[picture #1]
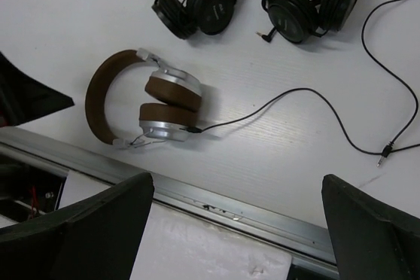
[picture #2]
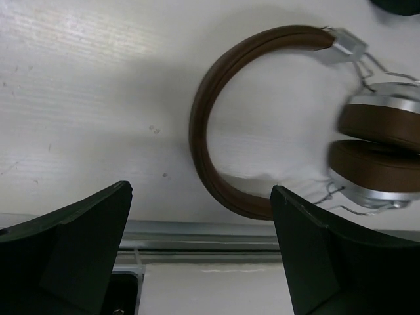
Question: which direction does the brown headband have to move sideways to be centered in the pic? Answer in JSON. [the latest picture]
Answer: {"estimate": "left"}

